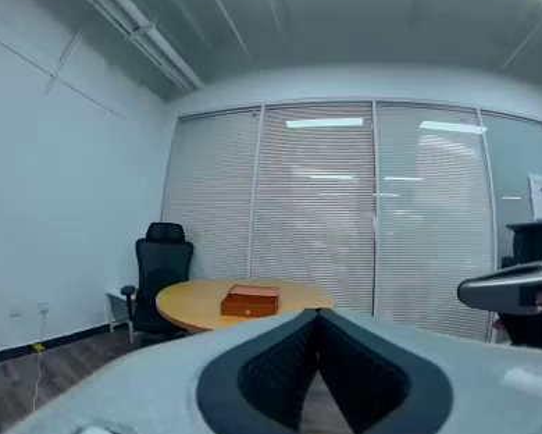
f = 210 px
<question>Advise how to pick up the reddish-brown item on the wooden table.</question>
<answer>Grip it gently by opposite sides and keep it level as you lift, in case it opens or holds something.</answer>
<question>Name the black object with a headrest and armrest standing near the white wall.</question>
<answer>It is an office chair.</answer>
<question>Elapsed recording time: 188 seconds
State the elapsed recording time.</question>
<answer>188 seconds</answer>
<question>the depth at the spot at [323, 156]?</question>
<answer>1.74 m, roughly.</answer>
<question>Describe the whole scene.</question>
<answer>This is an office-like room with white walls, a dark wood-look floor and glass partitions covered by blinds. A round-edged wooden table holds a reddish-brown item, and a black seat stands to its left. Parts of robotic equipment fill the foreground.</answer>
